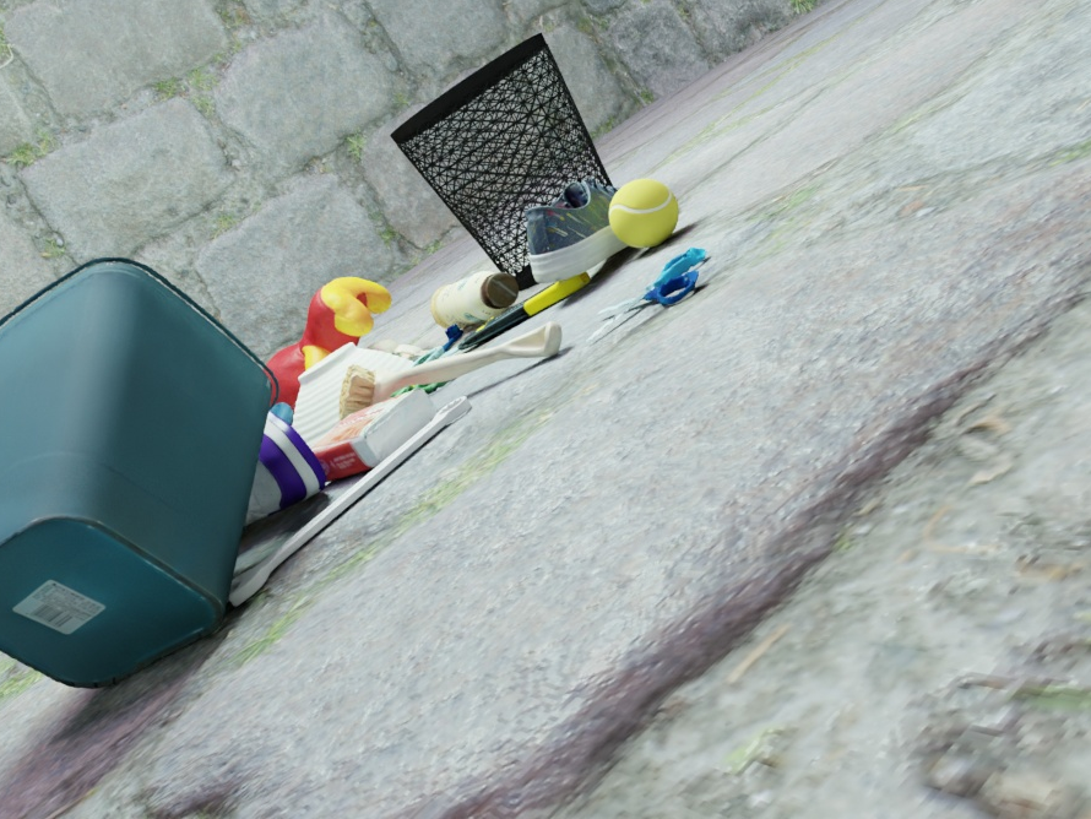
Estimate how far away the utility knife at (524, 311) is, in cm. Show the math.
Edges: (458, 346), (590, 274)
Real span parallel to the image plane ≈ 15.6 cm
Span in pixels = √((590 - 458)² + (346 - 274)²) = 150 px
Focal length ≈ 1120 px
Depth = focal length · real span / span in pixels = 1120 · 15.6 / 150 = 116.5 cm
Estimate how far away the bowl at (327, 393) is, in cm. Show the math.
Edges: (303, 438), (406, 358)
Real span parallel to the image plane ≈ 14.7 cm
Span in pixels = √((406 - 303)² + (438 - 358)²) = 130 px
Depth = focal length · real span / span in pixels = 1120 · 14.7 / 130 = 126.6 cm
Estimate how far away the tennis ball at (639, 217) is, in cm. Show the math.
Edges: (607, 213), (678, 213)
Real span parallel to the image plane ≈ 6.8 cm
Span in pixels = 678 - 607 = 71 px
Depth = focal length · real span / span in pixels = 1120 · 6.8 / 71 = 107.3 cm
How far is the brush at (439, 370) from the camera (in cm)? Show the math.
Edges: (339, 395), (561, 329)
Real span parallel to the image plane ≈ 20.1 cm
Span in pixels = √((561 - 339)² + (395 - 329)²) = 232 px
Depth = focal length · real span / span in pixels = 1120 · 20.1 / 232 = 97.0 cm
